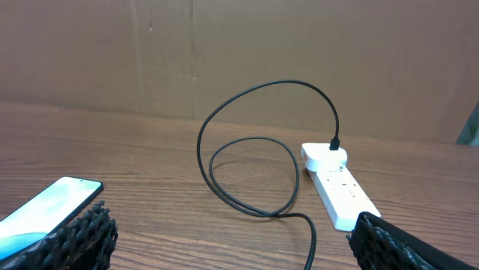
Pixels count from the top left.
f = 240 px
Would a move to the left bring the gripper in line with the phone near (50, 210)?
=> Yep.
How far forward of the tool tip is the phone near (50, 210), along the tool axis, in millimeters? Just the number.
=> 178
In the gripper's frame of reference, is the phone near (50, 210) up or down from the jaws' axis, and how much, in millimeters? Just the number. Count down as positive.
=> 156
